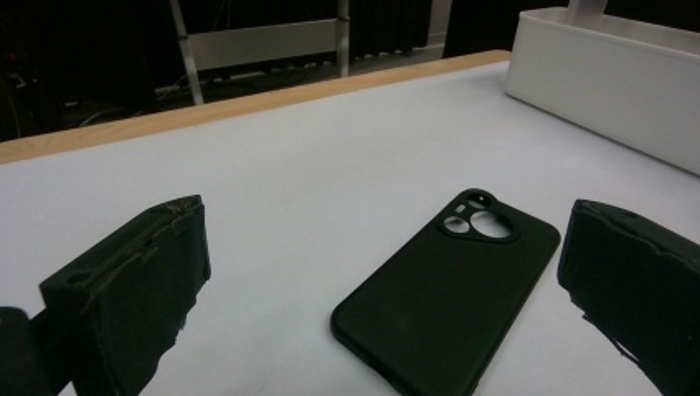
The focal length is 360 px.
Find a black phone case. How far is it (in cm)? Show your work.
Pixel: (423, 319)
Edges: (389, 259), (507, 328)
Apparent size = sqrt((507 - 389)**2 + (328 - 259)**2) = 137 px
Real size ~ 7.5 cm
Depth = focal length * real size / apparent size = 360 * 7.5 / 137 = 19.7 cm
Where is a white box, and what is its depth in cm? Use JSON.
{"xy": [606, 70], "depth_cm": 35.2}
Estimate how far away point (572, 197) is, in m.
0.30
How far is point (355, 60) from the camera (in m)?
2.48
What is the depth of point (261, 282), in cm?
22.0
